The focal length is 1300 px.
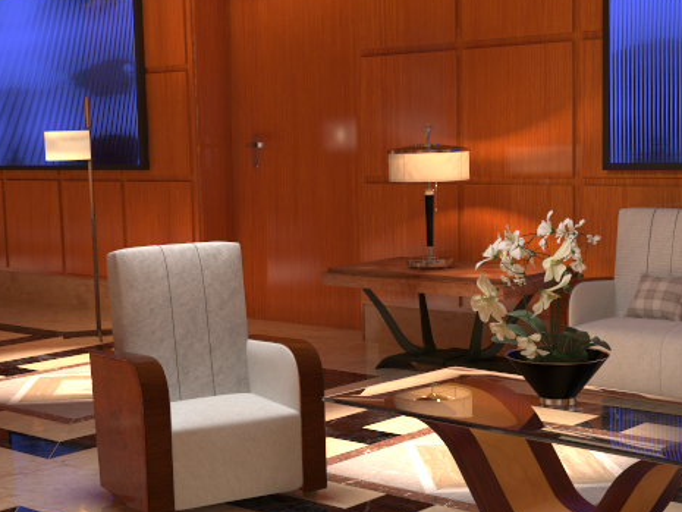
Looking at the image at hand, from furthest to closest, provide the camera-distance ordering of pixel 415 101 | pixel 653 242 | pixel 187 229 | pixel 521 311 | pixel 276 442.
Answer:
pixel 187 229
pixel 415 101
pixel 653 242
pixel 276 442
pixel 521 311

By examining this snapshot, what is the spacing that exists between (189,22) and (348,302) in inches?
91.2

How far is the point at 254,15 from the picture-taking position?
9.42 metres

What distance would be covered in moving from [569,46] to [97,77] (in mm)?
4139

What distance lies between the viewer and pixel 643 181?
7.12 m

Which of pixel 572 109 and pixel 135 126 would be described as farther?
pixel 135 126

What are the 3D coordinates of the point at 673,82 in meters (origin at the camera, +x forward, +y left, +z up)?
(6.87, -1.73, 0.90)

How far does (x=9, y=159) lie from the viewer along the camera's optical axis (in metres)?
10.9

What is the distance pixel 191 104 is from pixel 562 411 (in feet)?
19.1

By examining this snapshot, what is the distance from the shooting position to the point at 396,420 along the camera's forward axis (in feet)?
20.5

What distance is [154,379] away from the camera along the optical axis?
458 centimetres

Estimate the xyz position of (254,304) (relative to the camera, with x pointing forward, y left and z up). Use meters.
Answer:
(9.70, 0.65, -0.36)

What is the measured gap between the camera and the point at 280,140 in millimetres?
9359

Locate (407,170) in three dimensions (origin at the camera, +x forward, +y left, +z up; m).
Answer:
(7.13, -0.36, 0.46)

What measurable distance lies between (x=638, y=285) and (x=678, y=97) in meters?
1.01

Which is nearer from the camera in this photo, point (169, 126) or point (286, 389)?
point (286, 389)

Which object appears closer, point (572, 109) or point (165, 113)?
point (572, 109)

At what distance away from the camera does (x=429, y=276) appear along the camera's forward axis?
23.1ft

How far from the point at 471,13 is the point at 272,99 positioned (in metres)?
2.10

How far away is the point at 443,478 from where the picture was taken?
204 inches

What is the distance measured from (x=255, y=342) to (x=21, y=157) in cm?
617

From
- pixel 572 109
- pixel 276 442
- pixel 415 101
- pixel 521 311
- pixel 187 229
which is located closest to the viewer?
pixel 521 311

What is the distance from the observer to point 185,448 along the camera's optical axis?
4639 mm
